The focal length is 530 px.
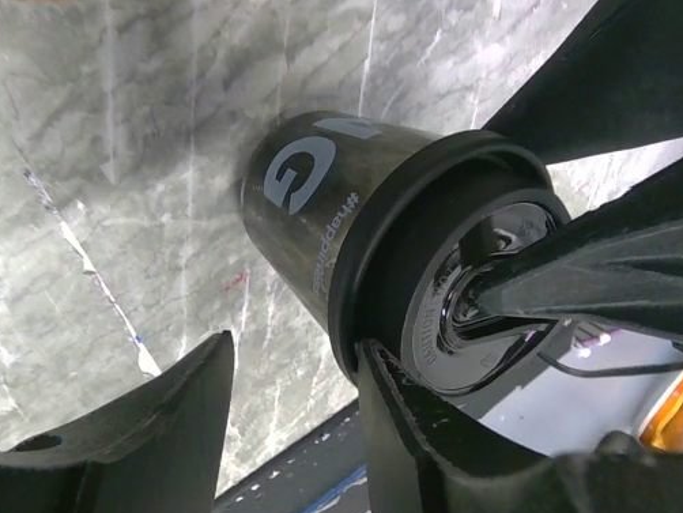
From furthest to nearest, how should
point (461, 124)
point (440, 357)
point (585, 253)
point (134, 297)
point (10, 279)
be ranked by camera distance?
point (461, 124)
point (134, 297)
point (10, 279)
point (440, 357)
point (585, 253)

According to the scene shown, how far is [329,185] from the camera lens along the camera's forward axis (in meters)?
0.159

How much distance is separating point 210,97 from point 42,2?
2.30 inches

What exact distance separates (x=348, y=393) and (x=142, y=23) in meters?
0.233

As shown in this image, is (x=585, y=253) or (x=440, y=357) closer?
(x=585, y=253)

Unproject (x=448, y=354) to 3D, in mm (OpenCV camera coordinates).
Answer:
(31, 28, 154)

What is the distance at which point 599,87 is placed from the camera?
6.44 inches

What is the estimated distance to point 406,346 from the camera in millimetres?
138

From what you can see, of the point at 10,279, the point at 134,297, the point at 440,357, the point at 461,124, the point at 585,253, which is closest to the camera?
the point at 585,253

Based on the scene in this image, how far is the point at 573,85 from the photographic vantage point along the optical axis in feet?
0.538

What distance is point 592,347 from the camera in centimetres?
52.4

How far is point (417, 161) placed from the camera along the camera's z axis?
0.143 m

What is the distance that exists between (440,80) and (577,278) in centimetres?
14.8

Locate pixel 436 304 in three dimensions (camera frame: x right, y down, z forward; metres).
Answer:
(0.025, 0.013, 0.143)

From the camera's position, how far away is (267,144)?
20.5 cm

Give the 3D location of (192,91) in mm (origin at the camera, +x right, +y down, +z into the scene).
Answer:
(-52, -58, 187)

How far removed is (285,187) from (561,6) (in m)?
0.198

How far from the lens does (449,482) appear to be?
4.9 cm

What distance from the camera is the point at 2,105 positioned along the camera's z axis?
15.4 centimetres

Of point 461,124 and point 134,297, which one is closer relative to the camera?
point 134,297

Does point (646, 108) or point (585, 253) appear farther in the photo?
point (646, 108)

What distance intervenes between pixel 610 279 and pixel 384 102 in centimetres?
13.7

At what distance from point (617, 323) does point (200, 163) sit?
14.9 centimetres
